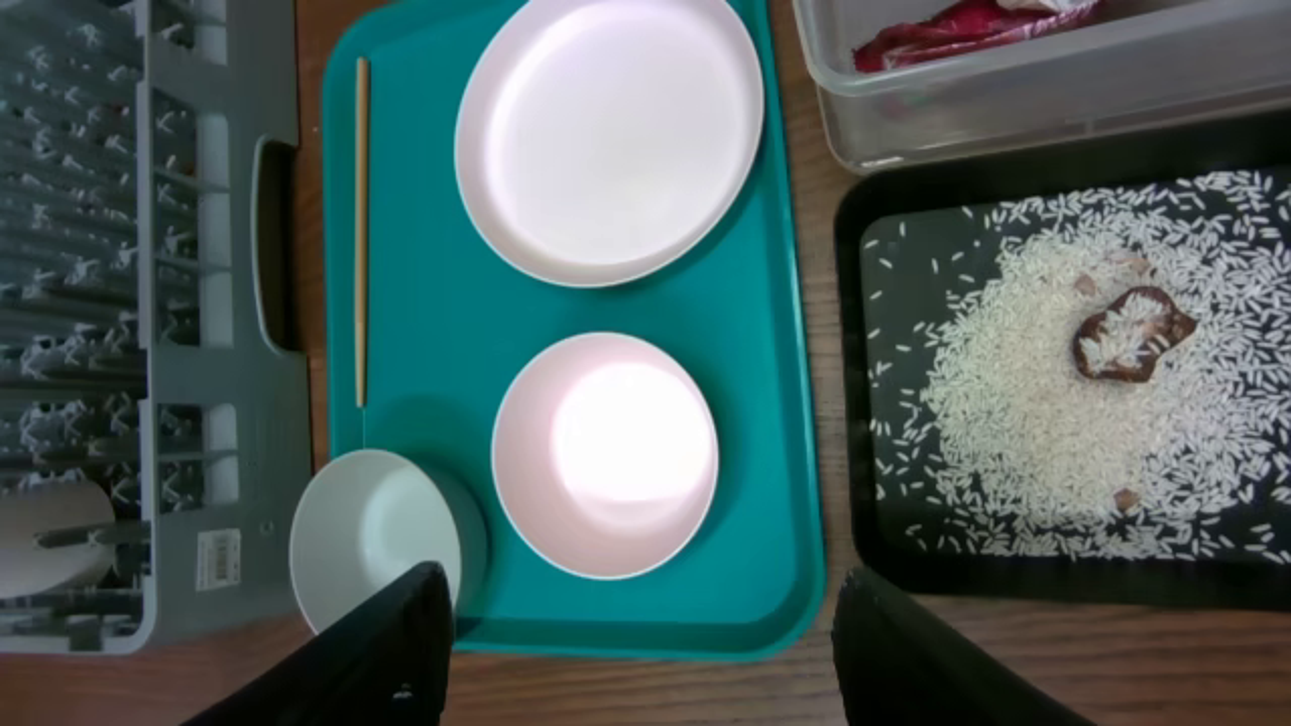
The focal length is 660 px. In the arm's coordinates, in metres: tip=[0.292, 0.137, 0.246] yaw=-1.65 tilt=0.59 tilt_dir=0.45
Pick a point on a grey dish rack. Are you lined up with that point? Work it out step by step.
Grey dish rack: at (154, 392)
Going straight down, the gripper lands at: (800, 466)
Gap right in the image ≈ -0.339 m
Gap up in the image ≈ 0.034 m
Image right, in the arm's axes = (cos(yaw), sin(yaw)) = (cos(-1.65), sin(-1.65)) = (-0.079, -0.997)
Image up, in the arm's axes = (-sin(yaw), cos(yaw)) = (0.997, -0.079)
Move = gap right · image right + gap up · image up = -0.339 · (-0.079, -0.997) + 0.034 · (0.997, -0.079) = (0.061, 0.335) m
Target = tip + move = (0.292, 0.137) + (0.061, 0.335) = (0.353, 0.472) m
Distance to move = √(0.061² + 0.335²) = 0.341 m
Lined up (within 0.02 m)? 0.341 ≥ 0.02, so no
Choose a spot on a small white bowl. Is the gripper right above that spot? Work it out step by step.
Small white bowl: at (602, 426)
Going straight down, the gripper lands at: (800, 466)
Gap right in the image ≈ -0.105 m
Gap up in the image ≈ 0.019 m
Image right, in the arm's axes = (cos(yaw), sin(yaw)) = (cos(-1.65), sin(-1.65)) = (-0.079, -0.997)
Image up, in the arm's axes = (-sin(yaw), cos(yaw)) = (0.997, -0.079)
Move = gap right · image right + gap up · image up = -0.105 · (-0.079, -0.997) + 0.019 · (0.997, -0.079) = (0.027, 0.103) m
Target = tip + move = (0.292, 0.137) + (0.027, 0.103) = (0.319, 0.240) m
Distance to move = √(0.027² + 0.103²) = 0.106 m
Lined up (within 0.02 m)? 0.106 ≥ 0.02, so no
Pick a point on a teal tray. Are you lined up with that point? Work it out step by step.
Teal tray: at (464, 319)
Going straight down, the gripper lands at: (800, 466)
Gap right in the image ≈ -0.205 m
Gap up in the image ≈ 0.083 m
Image right, in the arm's axes = (cos(yaw), sin(yaw)) = (cos(-1.65), sin(-1.65)) = (-0.079, -0.997)
Image up, in the arm's axes = (-sin(yaw), cos(yaw)) = (0.997, -0.079)
Move = gap right · image right + gap up · image up = -0.205 · (-0.079, -0.997) + 0.083 · (0.997, -0.079) = (0.099, 0.198) m
Target = tip + move = (0.292, 0.137) + (0.099, 0.198) = (0.391, 0.335) m
Distance to move = √(0.099² + 0.198²) = 0.221 m
Lined up (within 0.02 m)? 0.221 ≥ 0.02, so no
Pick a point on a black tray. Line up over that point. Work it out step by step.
Black tray: at (1144, 158)
Going straight down, the gripper lands at: (800, 466)
Gap right in the image ≈ 0.150 m
Gap up in the image ≈ 0.140 m
Image right, in the arm's axes = (cos(yaw), sin(yaw)) = (cos(-1.65), sin(-1.65)) = (-0.079, -0.997)
Image up, in the arm's axes = (-sin(yaw), cos(yaw)) = (0.997, -0.079)
Move = gap right · image right + gap up · image up = 0.150 · (-0.079, -0.997) + 0.140 · (0.997, -0.079) = (0.128, -0.161) m
Target = tip + move = (0.292, 0.137) + (0.128, -0.161) = (0.420, -0.024) m
Distance to move = √(0.128² + (-0.161)²) = 0.206 m
Lined up already (within 0.02 m)? 0.206 ≥ 0.02, so no
